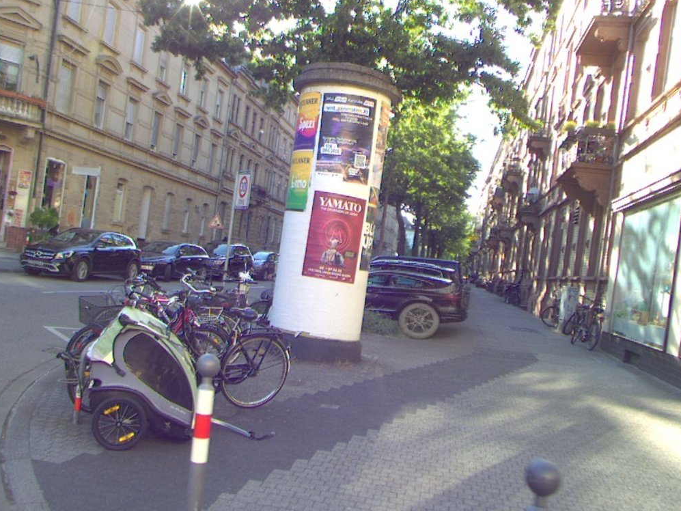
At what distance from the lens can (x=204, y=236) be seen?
44357 mm

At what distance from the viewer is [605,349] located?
15.9 m

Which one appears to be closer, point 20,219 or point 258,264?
point 20,219

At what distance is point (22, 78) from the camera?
24.8 metres

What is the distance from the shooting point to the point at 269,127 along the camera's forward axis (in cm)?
5501

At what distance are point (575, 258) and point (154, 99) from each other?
22541 millimetres

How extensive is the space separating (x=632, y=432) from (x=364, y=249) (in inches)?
170

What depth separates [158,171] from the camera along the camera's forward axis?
117ft

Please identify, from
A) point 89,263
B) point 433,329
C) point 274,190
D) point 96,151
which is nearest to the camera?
point 433,329

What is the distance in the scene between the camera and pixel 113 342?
15.9ft

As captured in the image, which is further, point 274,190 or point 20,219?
point 274,190

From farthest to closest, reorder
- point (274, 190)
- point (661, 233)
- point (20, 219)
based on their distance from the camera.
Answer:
point (274, 190)
point (20, 219)
point (661, 233)

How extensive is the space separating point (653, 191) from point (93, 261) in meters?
14.8

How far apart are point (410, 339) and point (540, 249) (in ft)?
60.0

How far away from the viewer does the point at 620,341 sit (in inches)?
574

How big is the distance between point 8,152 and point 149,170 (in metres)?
10.2

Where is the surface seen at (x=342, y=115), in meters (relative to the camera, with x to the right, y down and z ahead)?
(0.02, -1.93, 9.73)

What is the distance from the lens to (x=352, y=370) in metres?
9.57

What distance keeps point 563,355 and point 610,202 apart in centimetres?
545

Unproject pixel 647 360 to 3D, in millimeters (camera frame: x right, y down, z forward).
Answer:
(5585, 1852, 12533)

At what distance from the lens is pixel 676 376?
36.0ft

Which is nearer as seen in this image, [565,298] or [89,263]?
[89,263]

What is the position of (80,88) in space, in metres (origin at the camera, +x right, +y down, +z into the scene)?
(-10.93, -6.75, 27.98)
